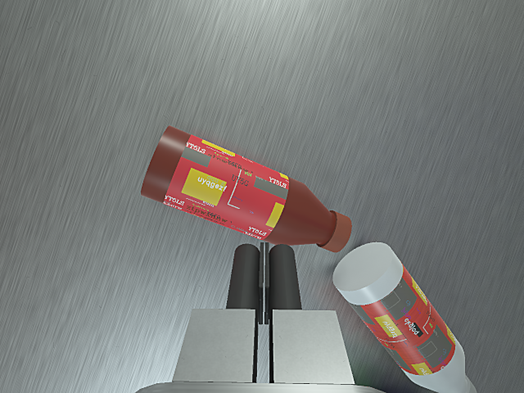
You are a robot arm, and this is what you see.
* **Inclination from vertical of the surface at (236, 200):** 81°
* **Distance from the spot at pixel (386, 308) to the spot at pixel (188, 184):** 0.167 meters
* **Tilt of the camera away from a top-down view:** 14°
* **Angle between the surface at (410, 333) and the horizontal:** 16°
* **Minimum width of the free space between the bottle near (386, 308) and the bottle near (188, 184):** 0.025 meters
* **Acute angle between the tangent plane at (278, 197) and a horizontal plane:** 19°
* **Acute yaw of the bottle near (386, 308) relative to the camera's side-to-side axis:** 51°
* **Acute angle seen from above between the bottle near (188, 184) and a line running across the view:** 23°
